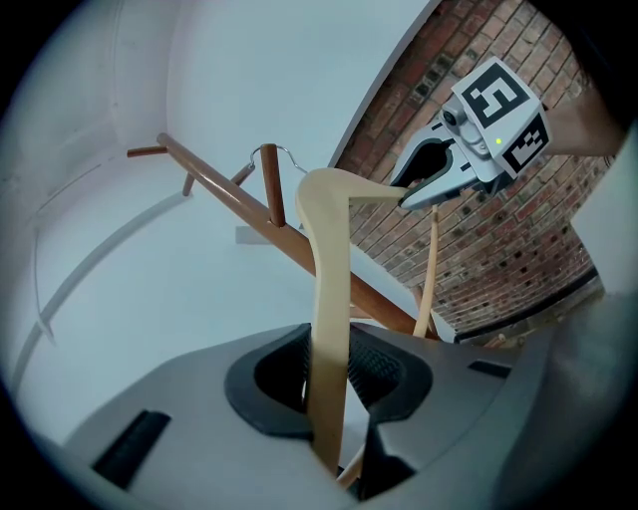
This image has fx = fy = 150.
Not the pixel distance, the real one: how far is the spot at pixel (200, 341) from the spot at pixel (394, 207)?
a) 175.1 cm
b) 96.1 cm
c) 52.8 cm
b

i need the depth for the spot at pixel (394, 207)
a) 121.3 cm
b) 524.8 cm
c) 252.4 cm
d) 58.3 cm
d

Given the spot at pixel (377, 141) and the spot at pixel (405, 259), return the one closer to the camera.
a) the spot at pixel (377, 141)
b) the spot at pixel (405, 259)
a

